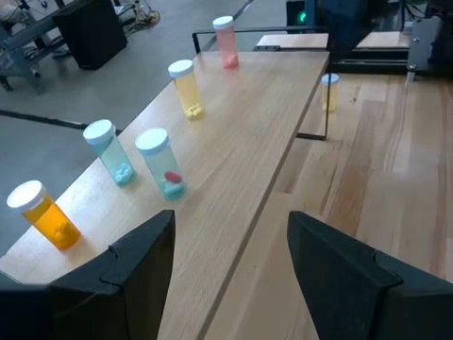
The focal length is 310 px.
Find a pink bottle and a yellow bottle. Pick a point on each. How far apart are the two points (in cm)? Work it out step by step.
Pink bottle: pixel (223, 23), depth ≈ 38.4 cm
Yellow bottle: pixel (30, 201), depth ≈ 21.8 cm
Gap in the image plane ≈ 25.5 cm
Depth gap = 38.4 - 21.8 = 16.6 cm
Straight-line distance = √(gap in the image plane² + depth gap²) = √(25.5² + 16.6²) = 30.4 cm
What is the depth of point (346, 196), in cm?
40.7
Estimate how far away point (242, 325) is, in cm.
32.9
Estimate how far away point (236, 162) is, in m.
0.29
